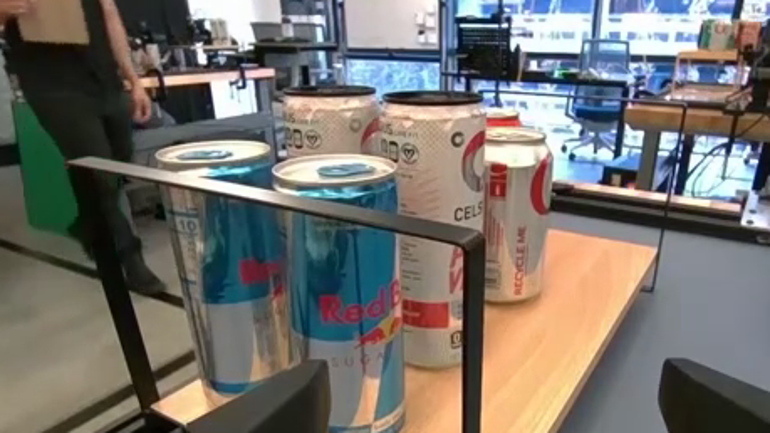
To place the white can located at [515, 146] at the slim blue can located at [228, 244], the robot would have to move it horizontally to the left in the image.
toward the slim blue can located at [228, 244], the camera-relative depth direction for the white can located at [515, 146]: closer
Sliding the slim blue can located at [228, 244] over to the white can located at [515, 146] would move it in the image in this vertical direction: up.
